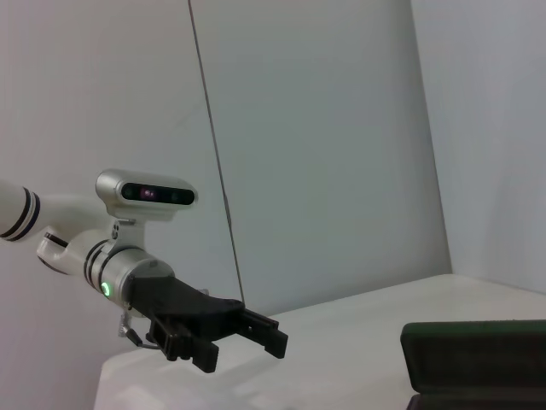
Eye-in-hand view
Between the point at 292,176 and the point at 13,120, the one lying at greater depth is the point at 292,176.
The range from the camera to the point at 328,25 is 33 in.
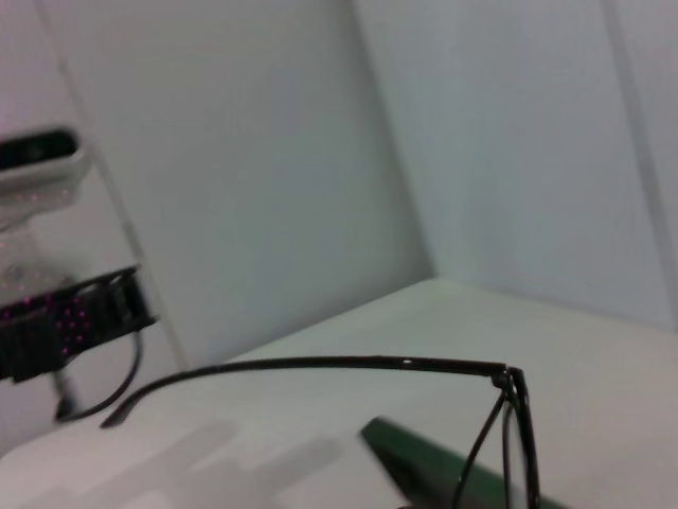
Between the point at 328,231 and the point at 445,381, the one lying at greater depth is the point at 328,231.
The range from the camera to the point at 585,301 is 26 in.
